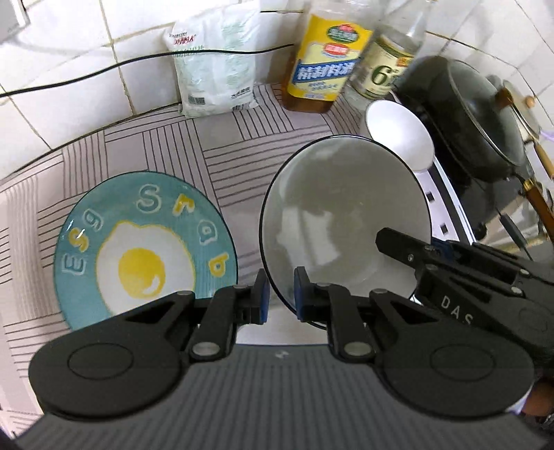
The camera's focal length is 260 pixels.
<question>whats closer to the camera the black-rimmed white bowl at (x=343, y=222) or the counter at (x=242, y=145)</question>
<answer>The black-rimmed white bowl.</answer>
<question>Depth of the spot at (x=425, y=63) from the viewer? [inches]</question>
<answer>17.5 in.</answer>
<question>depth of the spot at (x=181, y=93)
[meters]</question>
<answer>0.283 m.</answer>
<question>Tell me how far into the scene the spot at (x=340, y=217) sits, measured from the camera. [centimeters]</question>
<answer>18.4 cm.</answer>
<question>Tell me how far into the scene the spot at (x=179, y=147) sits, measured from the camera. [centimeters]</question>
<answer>31.1 cm.</answer>
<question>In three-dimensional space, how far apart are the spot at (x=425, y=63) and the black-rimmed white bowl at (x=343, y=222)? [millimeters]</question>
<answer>519 mm.</answer>
